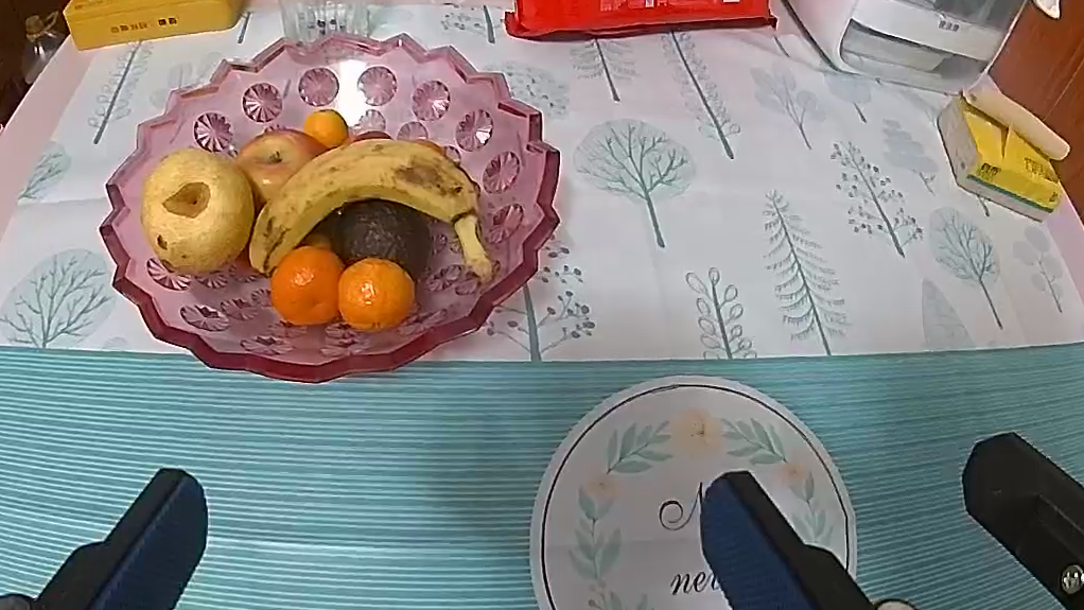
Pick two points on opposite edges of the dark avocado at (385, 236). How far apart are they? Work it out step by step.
True span ≈ 5.9 cm
Edges: (331, 225), (431, 246)
Span in pixels = √((431 - 331)² + (246 - 225)²) = 102 px
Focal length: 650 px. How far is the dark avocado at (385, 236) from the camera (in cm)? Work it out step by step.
Depth = focal length · true span / span in pixels = 650 · 5.9 / 102 = 37.6 cm
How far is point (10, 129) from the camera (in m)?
0.504
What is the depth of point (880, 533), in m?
0.323
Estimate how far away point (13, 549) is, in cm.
30.7
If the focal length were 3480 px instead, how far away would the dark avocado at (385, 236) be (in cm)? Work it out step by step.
Depth = focal length · true span / span in pixels = 3480 · 5.9 / 102 = 201.3 cm
